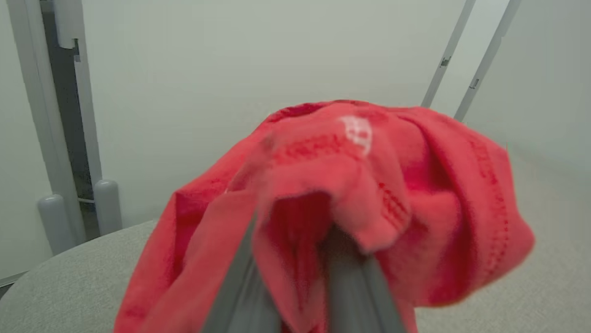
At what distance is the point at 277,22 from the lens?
55.4 centimetres

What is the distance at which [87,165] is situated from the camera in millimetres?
522

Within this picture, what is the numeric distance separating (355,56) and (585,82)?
1.869ft

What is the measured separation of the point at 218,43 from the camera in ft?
1.697

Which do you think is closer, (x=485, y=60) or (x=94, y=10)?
(x=94, y=10)

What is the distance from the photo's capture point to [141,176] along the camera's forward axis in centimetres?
59.5

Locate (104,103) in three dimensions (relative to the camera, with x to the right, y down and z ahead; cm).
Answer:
(-30.5, -10.0, 47.6)

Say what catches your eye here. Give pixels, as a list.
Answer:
- red garment (408, 171)

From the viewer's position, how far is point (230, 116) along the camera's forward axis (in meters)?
0.627

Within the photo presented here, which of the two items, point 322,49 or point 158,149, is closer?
point 158,149

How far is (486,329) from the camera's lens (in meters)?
0.300

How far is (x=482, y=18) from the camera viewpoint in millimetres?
847

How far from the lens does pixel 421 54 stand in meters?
0.880

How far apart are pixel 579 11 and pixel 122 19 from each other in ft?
3.235

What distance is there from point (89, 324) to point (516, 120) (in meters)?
1.039

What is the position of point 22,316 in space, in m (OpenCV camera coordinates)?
(-0.234, 0.129, 0.261)

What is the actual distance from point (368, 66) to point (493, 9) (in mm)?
438

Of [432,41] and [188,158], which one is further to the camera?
[432,41]
